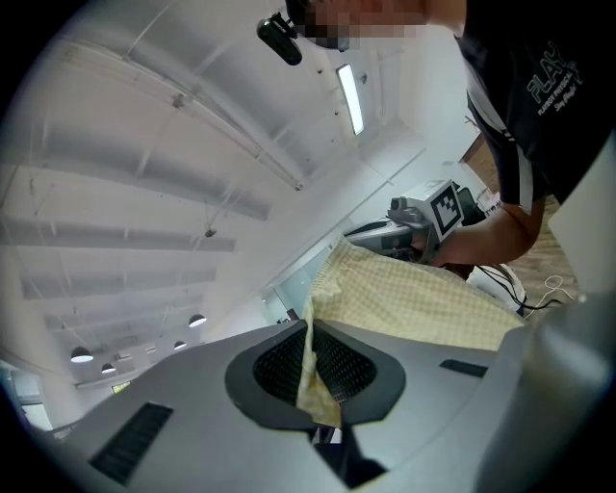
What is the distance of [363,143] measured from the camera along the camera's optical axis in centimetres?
295.2

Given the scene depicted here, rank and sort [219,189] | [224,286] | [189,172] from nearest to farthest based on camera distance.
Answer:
[189,172] → [219,189] → [224,286]

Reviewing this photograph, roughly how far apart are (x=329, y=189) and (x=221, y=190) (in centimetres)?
232.5

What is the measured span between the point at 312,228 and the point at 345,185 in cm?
127.1

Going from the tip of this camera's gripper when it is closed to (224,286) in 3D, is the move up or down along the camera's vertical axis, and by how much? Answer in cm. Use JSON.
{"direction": "down", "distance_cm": 132.7}

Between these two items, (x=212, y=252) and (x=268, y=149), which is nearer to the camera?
(x=268, y=149)

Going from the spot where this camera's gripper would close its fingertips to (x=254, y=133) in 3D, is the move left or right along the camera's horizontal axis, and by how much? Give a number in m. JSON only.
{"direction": "left", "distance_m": 0.793}

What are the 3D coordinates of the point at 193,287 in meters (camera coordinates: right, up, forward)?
(-3.868, -1.385, 4.054)

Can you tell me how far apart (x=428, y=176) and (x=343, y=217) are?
222.2 centimetres

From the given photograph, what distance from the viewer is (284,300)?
18.858 feet

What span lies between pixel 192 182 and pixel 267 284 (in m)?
3.080

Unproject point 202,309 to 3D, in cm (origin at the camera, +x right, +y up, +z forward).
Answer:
(-445.6, -265.7, 502.2)

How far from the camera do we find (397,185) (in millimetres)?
2780

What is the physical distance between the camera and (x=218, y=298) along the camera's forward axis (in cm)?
464.3

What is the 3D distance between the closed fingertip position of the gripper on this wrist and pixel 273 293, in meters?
6.151

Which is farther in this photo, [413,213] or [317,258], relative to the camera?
[317,258]

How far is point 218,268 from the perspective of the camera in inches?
177.59

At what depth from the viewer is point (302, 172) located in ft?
10.457

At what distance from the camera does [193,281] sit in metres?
3.797

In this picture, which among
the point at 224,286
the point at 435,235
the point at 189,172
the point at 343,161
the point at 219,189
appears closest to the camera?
the point at 435,235

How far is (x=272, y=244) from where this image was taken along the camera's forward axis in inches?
150.06

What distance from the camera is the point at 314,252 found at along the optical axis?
5.168m

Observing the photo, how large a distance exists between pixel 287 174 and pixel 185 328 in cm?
708.5

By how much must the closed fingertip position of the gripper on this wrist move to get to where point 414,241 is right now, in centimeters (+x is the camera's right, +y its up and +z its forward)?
(13.1, 6.0, 5.7)

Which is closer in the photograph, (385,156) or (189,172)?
(189,172)

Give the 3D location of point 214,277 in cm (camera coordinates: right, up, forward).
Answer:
(-328.8, -109.3, 447.4)

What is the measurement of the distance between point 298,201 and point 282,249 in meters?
1.297
